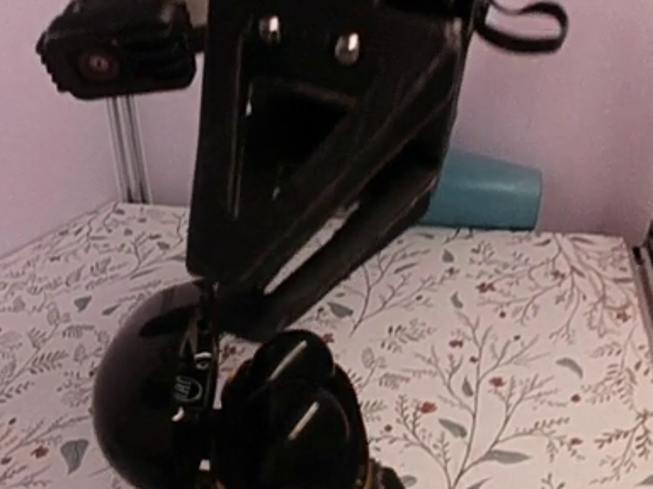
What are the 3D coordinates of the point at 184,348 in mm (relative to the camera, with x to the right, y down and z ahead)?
(-21, 16, 84)

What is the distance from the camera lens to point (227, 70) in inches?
5.38

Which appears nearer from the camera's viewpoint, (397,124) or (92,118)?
(397,124)

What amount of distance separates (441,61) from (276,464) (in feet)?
0.317

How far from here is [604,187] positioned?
638 mm

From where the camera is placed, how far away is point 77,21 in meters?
0.172

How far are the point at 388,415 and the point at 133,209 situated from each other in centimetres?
55.4

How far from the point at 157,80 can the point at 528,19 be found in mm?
530

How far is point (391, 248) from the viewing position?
0.610 metres

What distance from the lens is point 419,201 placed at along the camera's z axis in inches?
6.96

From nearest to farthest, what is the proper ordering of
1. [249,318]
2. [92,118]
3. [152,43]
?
[249,318] < [152,43] < [92,118]

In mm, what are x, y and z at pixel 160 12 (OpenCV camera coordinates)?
(-53, -75, 172)

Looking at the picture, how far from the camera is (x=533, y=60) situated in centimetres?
61.1

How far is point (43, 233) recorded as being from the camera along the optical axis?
0.720 m

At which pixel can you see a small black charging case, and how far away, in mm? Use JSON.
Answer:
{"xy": [291, 479], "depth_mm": 74}

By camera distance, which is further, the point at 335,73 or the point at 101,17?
the point at 101,17

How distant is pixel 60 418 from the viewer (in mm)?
369

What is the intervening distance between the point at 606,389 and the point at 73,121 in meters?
0.729
